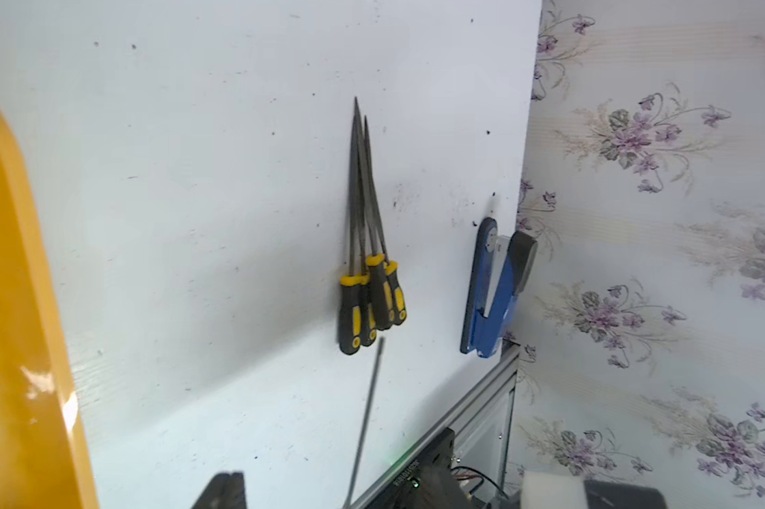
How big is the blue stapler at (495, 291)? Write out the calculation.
True size ≈ 13.5 cm
Edges: (481, 357), (506, 241)
Size in the image = √((506 - 481)² + (357 - 241)²) = 119 px
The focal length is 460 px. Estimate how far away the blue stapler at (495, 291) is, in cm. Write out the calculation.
Depth = focal length · true size / size in the image = 460 · 13.5 / 119 = 52.2 cm
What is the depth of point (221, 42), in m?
0.25
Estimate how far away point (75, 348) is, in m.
0.23
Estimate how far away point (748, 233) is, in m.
0.53
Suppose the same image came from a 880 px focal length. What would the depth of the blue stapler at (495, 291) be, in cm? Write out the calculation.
Depth = focal length · true size / size in the image = 880 · 13.5 / 119 = 99.8 cm
